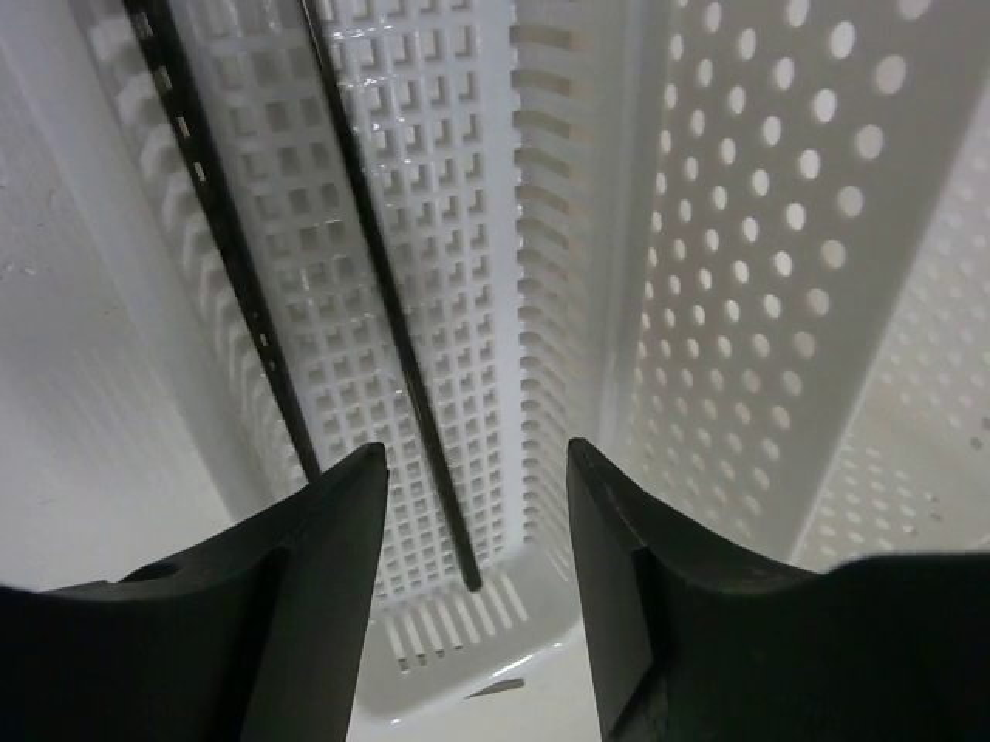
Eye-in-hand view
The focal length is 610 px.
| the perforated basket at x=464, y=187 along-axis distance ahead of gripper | 0.058 m |
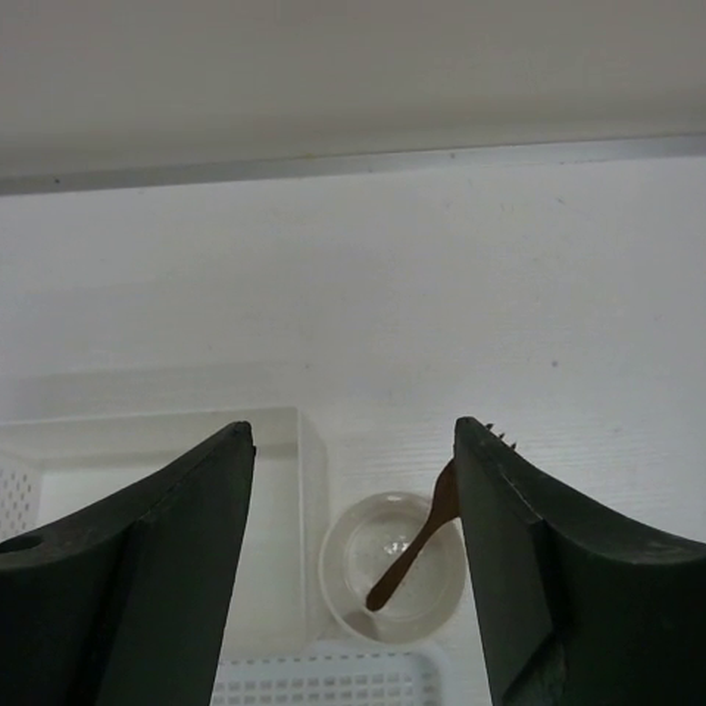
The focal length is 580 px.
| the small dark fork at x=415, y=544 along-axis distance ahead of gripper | 0.045 m |
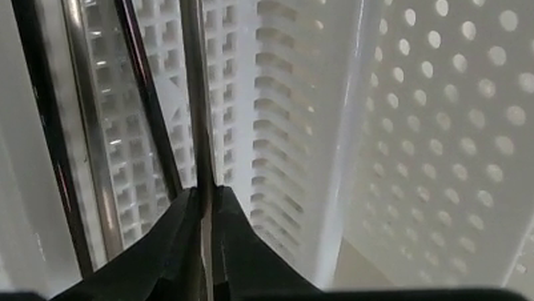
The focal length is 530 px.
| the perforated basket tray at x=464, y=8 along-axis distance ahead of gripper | 0.025 m |
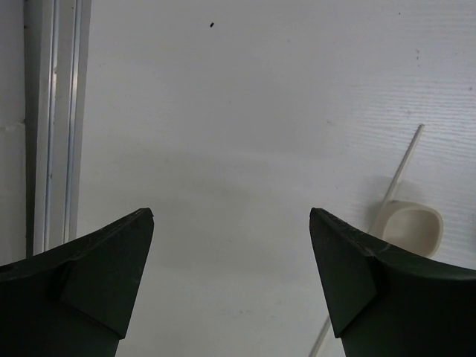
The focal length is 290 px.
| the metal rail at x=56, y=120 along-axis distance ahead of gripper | 0.185 m |
